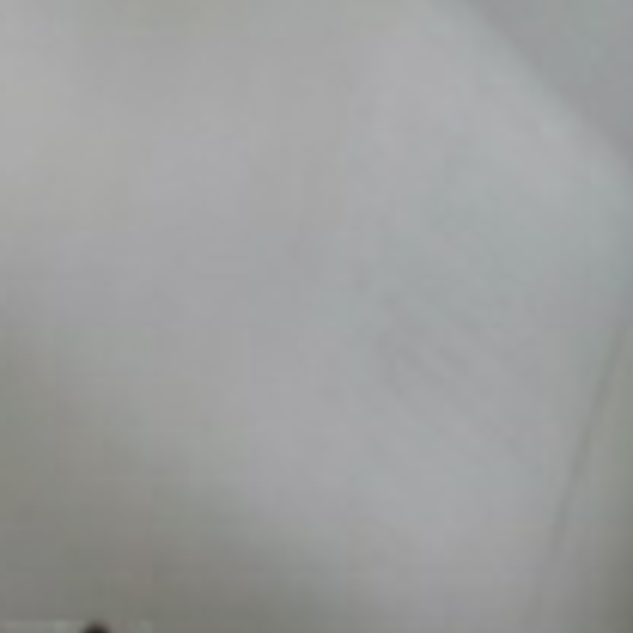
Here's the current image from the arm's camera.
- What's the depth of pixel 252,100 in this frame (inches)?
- 4 in
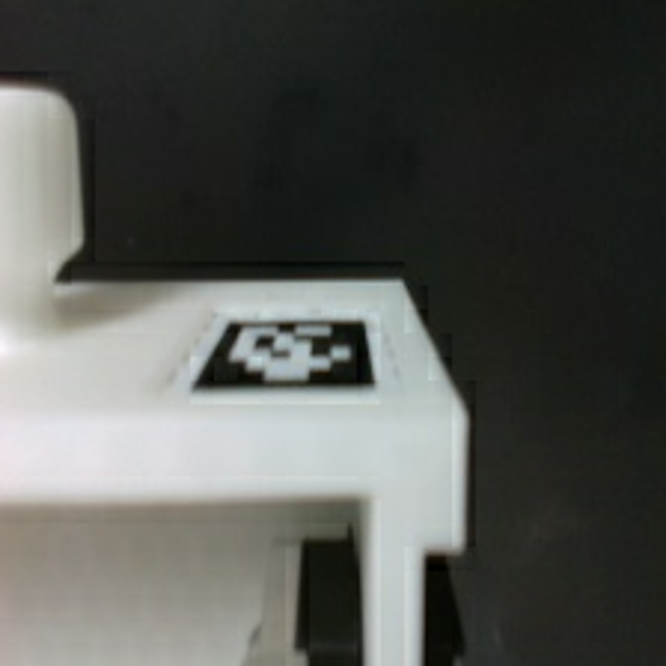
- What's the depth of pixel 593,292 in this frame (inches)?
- 5 in
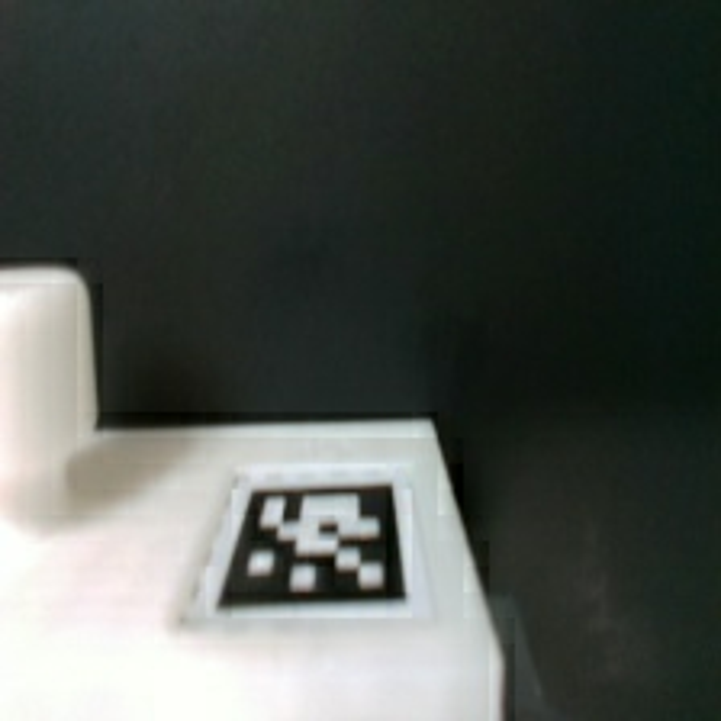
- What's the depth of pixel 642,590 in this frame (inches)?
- 4 in
